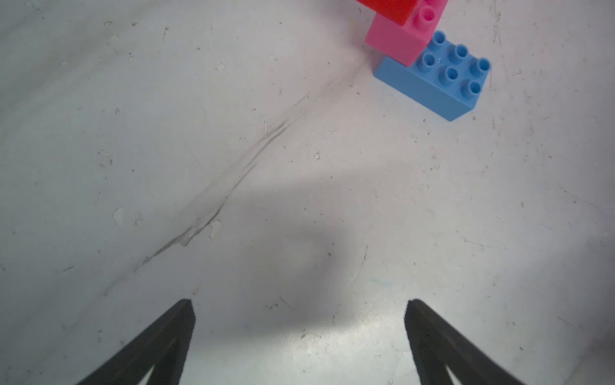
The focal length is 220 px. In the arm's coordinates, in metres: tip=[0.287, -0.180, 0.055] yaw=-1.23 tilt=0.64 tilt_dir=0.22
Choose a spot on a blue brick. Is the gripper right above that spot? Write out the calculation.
Blue brick: pixel (433, 83)
Spot straight below the gripper: (297, 289)
Gap right in the image: about 0.083 m
Gap up in the image: about 0.116 m
Image right, in the arm's axes = (cos(yaw), sin(yaw)) = (cos(-1.23), sin(-1.23)) = (0.334, -0.942)
Image up, in the arm's axes = (-sin(yaw), cos(yaw)) = (0.942, 0.334)
Move = gap right * image right + gap up * image up = 0.083 * (0.334, -0.942) + 0.116 * (0.942, 0.334) = (0.137, -0.039) m
Target = tip + move = (0.287, -0.180) + (0.137, -0.039) = (0.424, -0.219) m
Distance to move = sqrt(0.137^2 + (-0.039)^2) = 0.142 m
Lined up (within 0.02 m)? 0.142 >= 0.02, so no
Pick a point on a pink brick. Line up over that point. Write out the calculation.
Pink brick: pixel (396, 43)
Spot straight below the gripper: (297, 289)
Gap right in the image: about 0.054 m
Gap up in the image: about 0.131 m
Image right, in the arm's axes = (cos(yaw), sin(yaw)) = (cos(-1.23), sin(-1.23)) = (0.334, -0.942)
Image up, in the arm's axes = (-sin(yaw), cos(yaw)) = (0.942, 0.334)
Move = gap right * image right + gap up * image up = 0.054 * (0.334, -0.942) + 0.131 * (0.942, 0.334) = (0.141, -0.007) m
Target = tip + move = (0.287, -0.180) + (0.141, -0.007) = (0.428, -0.187) m
Distance to move = sqrt(0.141^2 + (-0.007)^2) = 0.141 m
Lined up already (within 0.02 m)? 0.141 >= 0.02, so no
